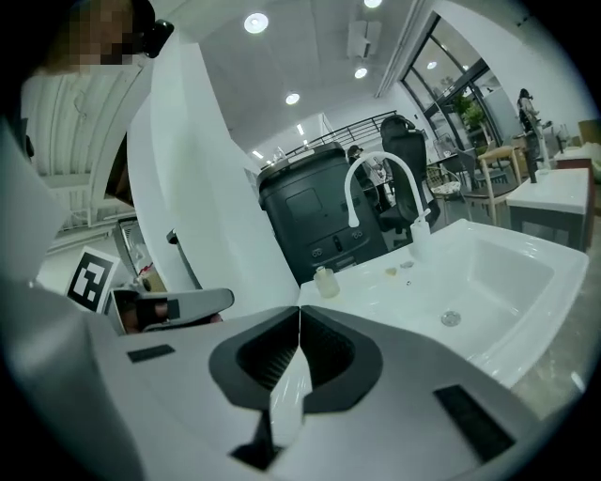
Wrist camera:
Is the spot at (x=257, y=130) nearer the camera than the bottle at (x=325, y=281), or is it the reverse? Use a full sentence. From the camera's viewpoint, the closer of the spot at (x=257, y=130) and the bottle at (x=325, y=281) is the bottle at (x=325, y=281).
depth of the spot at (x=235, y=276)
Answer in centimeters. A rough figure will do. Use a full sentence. The spot at (x=235, y=276) is at a depth of 35 cm.
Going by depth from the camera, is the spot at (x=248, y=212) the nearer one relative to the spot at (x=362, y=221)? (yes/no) Yes
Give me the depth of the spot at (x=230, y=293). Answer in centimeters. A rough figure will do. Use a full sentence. The camera sees the spot at (x=230, y=293) at a depth of 13 cm.
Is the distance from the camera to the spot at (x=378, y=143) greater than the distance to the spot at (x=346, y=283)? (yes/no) Yes
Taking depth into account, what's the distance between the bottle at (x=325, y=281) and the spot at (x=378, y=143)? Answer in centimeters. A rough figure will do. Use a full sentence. From the bottle at (x=325, y=281) to the spot at (x=378, y=143) it is 580 cm.
